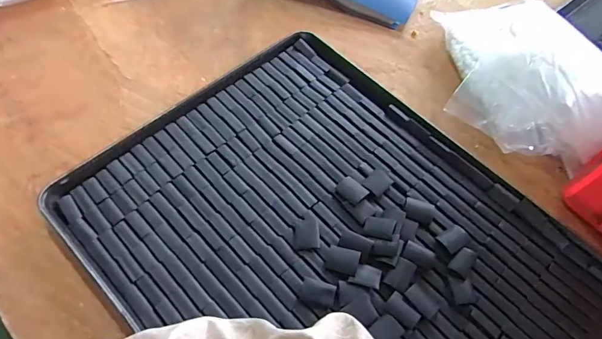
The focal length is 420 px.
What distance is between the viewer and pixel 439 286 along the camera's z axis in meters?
0.414

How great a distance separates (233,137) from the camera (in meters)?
0.490

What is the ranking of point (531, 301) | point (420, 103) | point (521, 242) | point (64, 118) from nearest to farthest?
point (531, 301), point (521, 242), point (64, 118), point (420, 103)

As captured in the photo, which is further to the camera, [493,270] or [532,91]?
[532,91]

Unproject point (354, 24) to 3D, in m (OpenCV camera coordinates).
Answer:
(0.080, -0.218, 0.632)

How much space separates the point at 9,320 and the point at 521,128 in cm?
59.9

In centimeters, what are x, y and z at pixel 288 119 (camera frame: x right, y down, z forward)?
(-1.5, -6.1, 51.2)

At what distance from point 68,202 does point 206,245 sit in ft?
0.499

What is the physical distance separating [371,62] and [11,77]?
0.474 meters

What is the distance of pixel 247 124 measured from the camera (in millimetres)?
503

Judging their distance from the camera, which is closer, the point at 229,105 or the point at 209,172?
the point at 209,172

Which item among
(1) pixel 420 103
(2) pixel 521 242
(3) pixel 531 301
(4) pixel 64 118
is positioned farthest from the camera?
(1) pixel 420 103

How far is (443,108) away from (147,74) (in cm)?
39.4

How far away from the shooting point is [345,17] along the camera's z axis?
2.097 feet

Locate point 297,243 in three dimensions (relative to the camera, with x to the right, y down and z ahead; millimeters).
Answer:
(-4, 77, 430)

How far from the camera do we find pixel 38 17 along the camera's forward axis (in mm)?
589

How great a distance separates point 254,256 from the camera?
420 mm

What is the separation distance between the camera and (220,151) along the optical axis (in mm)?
481

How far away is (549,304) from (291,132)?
0.329m

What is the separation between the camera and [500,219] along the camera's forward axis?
0.464 metres

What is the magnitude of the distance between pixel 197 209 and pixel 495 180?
1.101 feet

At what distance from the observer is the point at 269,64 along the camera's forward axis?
0.554 m

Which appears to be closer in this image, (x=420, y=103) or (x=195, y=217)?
(x=195, y=217)
